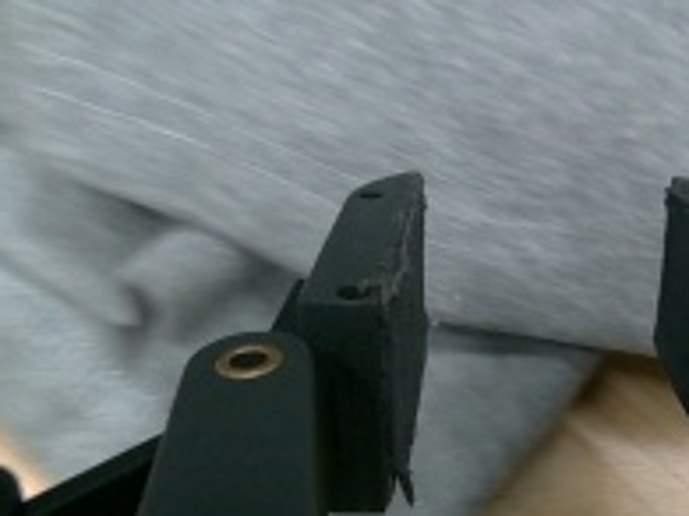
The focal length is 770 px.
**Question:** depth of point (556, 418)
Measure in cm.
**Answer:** approx. 11.6 cm

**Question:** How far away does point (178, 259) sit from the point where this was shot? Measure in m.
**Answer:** approx. 0.130 m

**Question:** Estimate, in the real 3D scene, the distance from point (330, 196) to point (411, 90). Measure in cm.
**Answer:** approx. 2.8 cm

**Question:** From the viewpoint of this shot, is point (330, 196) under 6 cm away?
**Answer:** no

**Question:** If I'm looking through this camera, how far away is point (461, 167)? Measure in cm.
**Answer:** approx. 13.6 cm

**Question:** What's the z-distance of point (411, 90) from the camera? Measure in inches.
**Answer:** approx. 5.8 in

